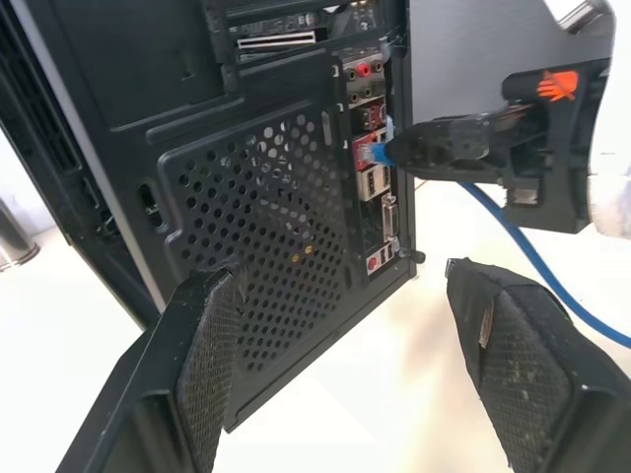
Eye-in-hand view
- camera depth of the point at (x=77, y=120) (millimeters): 132
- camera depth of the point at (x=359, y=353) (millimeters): 268
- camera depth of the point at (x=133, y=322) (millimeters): 334
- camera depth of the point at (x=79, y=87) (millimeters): 129
